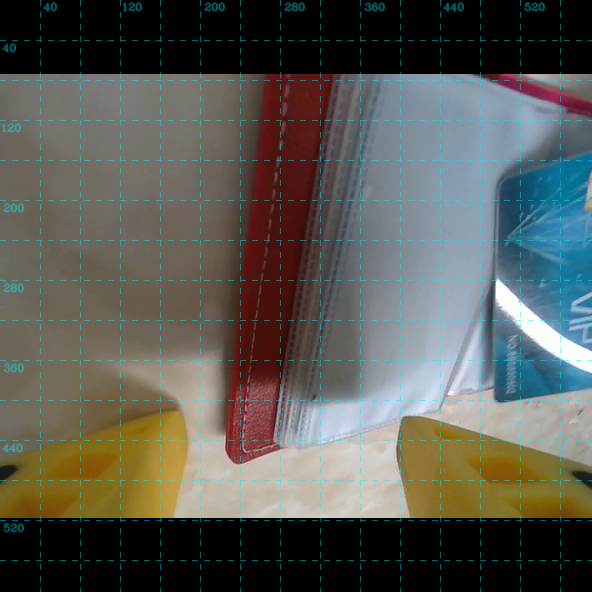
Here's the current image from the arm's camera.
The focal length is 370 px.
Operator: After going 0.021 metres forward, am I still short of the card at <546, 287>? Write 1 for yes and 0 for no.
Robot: 1
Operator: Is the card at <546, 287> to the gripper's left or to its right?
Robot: Right
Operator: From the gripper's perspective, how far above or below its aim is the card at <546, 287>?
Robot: Up 0.027 metres
